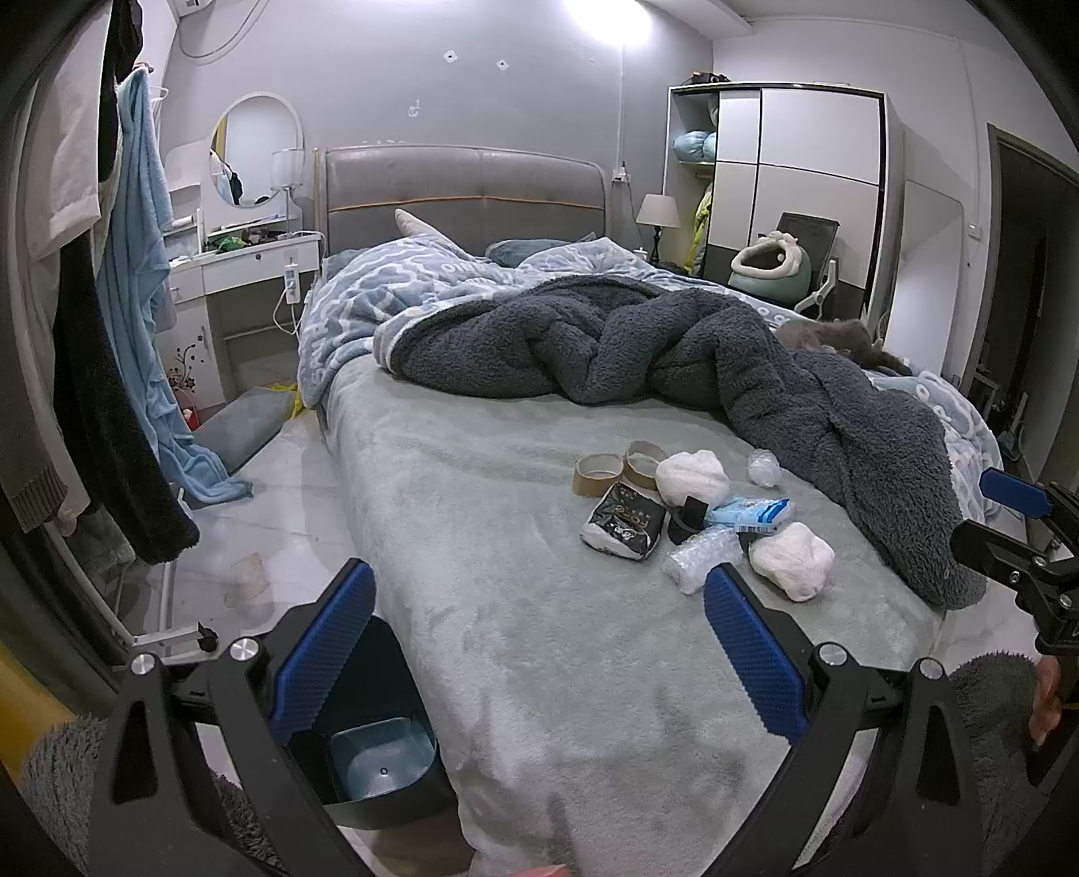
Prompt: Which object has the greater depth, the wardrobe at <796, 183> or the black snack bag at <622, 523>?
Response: The wardrobe

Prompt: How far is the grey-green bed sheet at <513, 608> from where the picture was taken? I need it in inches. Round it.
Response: 11in

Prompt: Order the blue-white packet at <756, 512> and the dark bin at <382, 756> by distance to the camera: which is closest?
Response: The blue-white packet

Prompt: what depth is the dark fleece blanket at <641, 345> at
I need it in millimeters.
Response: 520mm

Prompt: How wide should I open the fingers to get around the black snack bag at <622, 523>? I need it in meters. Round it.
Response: 0.06m

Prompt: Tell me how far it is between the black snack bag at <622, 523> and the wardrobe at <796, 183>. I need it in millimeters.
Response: 2372mm

